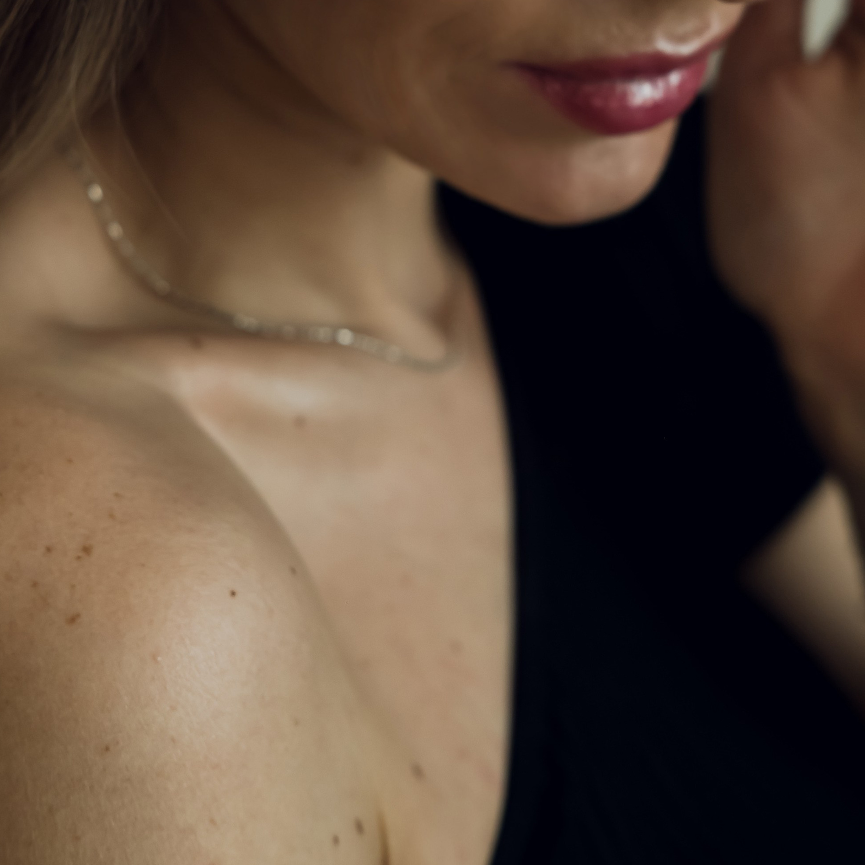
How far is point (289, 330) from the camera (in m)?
0.630
